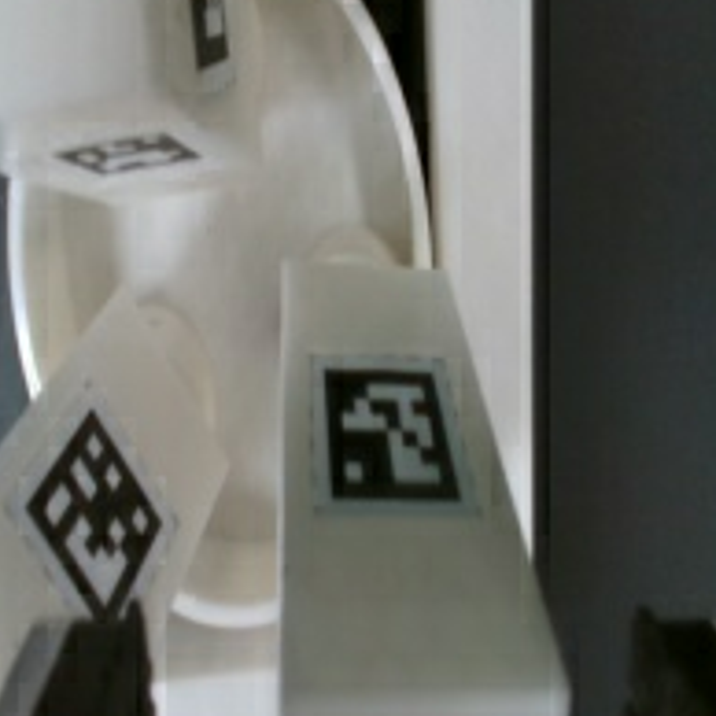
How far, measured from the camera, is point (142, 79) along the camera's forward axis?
74mm

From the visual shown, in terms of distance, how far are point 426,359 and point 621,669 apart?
12.3cm

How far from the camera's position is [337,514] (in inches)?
3.38

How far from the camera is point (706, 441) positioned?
0.577 feet

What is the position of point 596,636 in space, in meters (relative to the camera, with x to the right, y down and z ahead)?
(0.076, 0.050, 0.188)

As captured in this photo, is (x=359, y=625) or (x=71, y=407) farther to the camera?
(x=71, y=407)

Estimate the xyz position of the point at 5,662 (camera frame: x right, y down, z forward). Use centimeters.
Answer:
(-5.7, 2.8, 9.4)

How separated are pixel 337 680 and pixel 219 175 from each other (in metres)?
0.079

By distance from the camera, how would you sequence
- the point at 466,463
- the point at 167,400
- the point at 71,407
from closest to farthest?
the point at 466,463 < the point at 71,407 < the point at 167,400

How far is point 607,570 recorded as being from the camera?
0.604ft

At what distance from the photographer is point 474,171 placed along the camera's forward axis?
131 mm

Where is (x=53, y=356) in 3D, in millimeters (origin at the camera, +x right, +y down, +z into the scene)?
(-79, 0, 150)

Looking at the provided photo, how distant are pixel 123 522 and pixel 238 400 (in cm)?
5.2

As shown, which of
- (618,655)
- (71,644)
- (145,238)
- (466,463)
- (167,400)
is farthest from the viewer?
(618,655)

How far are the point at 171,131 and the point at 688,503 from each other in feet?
0.535

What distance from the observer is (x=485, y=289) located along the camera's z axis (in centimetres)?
13.6

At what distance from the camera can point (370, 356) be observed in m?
0.108

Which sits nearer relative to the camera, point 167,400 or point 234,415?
point 167,400

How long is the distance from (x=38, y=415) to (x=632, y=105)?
15.0 cm

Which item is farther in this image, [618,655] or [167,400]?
[618,655]

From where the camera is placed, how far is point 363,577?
8.0 centimetres

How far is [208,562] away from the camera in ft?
0.548

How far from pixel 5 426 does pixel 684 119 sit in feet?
0.665
